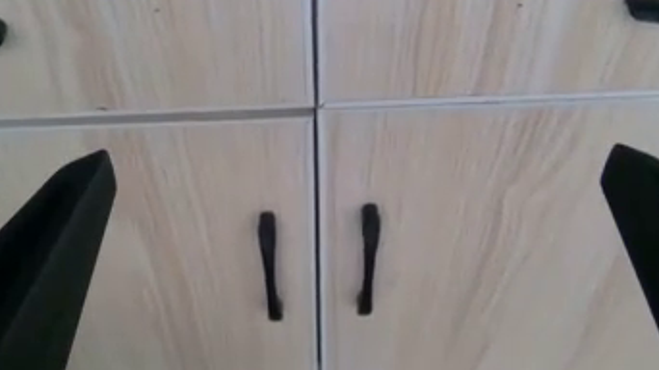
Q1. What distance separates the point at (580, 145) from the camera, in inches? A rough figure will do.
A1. That's 19 in.

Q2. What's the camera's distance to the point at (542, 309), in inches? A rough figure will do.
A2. It's roughly 26 in from the lens.

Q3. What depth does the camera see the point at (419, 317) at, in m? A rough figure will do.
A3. I'd estimate 0.65 m.

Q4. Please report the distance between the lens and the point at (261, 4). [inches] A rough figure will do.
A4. Roughly 13 in from the viewpoint.

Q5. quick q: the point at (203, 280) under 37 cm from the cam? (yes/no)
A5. No

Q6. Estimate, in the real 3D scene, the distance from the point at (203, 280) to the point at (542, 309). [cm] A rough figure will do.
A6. That's roughly 35 cm.

